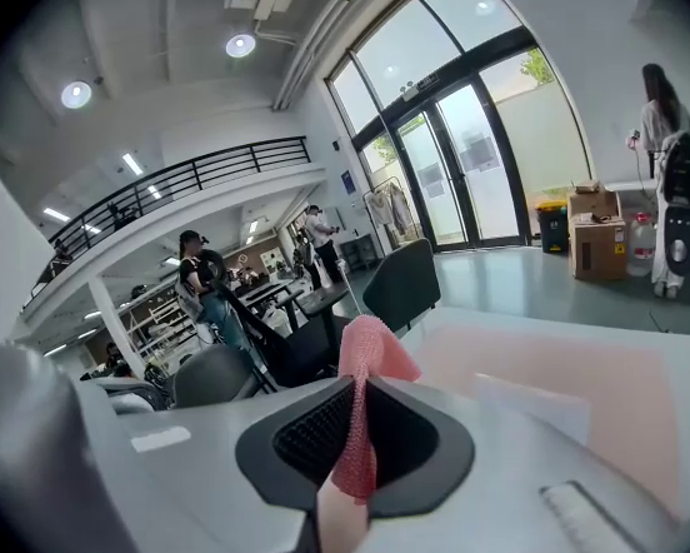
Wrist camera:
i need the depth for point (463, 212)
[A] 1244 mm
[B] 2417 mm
[B] 2417 mm
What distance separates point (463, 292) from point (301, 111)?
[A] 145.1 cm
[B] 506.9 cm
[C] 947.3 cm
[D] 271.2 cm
[B] 506.9 cm
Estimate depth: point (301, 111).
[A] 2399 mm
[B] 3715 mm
[B] 3715 mm
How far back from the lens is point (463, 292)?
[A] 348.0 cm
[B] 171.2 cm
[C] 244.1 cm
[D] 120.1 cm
[B] 171.2 cm
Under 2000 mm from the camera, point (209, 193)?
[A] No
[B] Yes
[A] No
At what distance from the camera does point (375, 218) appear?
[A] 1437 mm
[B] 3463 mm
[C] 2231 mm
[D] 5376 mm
[B] 3463 mm
